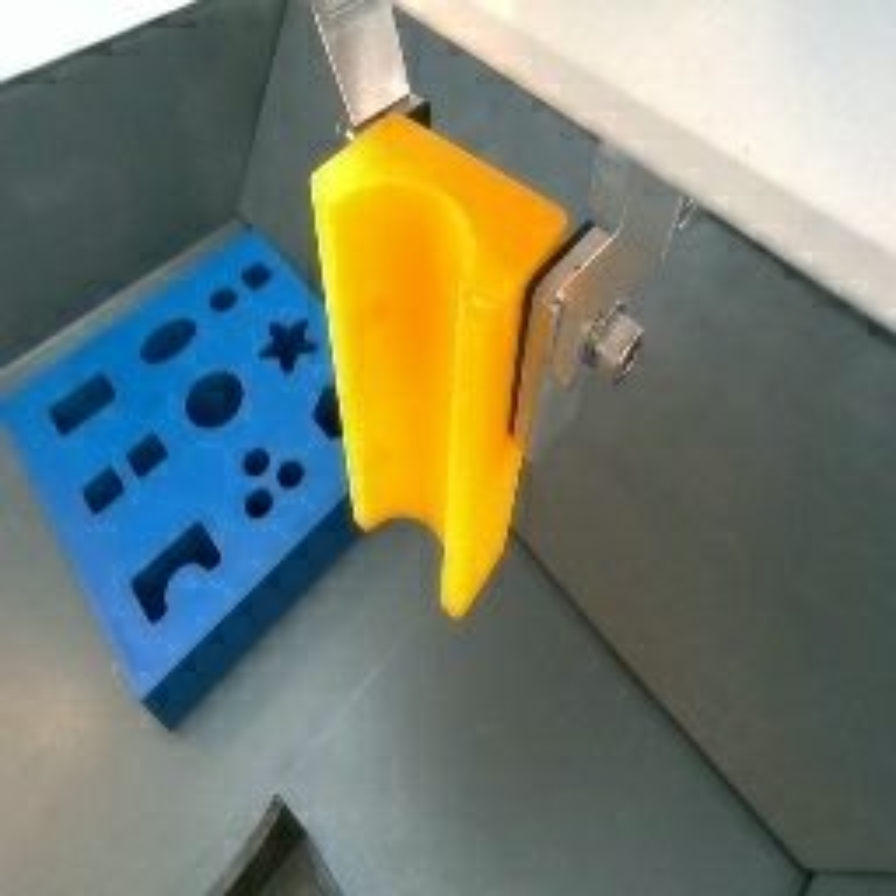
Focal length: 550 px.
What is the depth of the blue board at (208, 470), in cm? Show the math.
Physical size ≈ 23.0 cm
Opposite edges: (111, 329), (296, 597)
Size in the image = √((296 - 111)² + (597 - 329)²) = 326 px
Depth = focal length · physical size / size in the image = 550 · 23.0 / 326 = 38.8 cm
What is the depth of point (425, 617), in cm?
39.2
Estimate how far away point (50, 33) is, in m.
0.452
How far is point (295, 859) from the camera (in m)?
0.316
